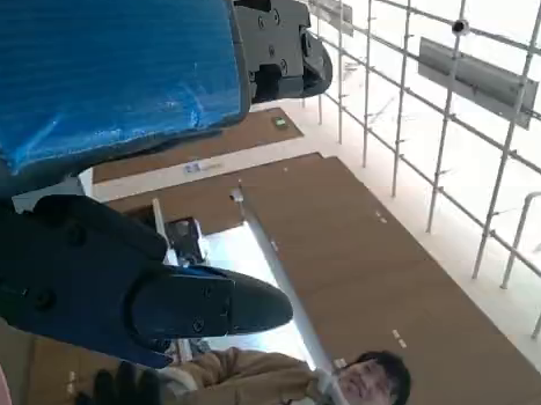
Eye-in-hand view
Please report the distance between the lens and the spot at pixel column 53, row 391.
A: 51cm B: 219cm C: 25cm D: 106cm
B
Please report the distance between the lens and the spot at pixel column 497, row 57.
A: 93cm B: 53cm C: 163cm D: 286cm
D
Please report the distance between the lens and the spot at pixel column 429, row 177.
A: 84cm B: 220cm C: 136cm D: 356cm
D
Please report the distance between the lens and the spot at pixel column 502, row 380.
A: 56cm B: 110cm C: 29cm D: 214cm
D
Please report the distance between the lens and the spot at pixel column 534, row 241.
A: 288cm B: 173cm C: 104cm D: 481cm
A
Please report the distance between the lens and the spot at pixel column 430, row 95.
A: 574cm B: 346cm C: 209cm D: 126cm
B
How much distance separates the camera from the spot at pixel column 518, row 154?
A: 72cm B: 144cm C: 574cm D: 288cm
D
